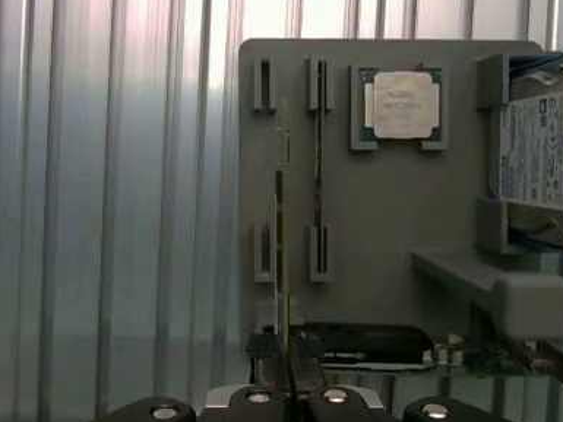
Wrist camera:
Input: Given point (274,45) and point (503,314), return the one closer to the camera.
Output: Point (503,314)
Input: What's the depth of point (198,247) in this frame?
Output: 39.4 cm
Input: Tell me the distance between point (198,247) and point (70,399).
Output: 13.6 cm
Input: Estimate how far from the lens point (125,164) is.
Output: 38.6 cm
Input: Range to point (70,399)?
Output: 39.4 cm
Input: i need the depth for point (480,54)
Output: 39.2 cm
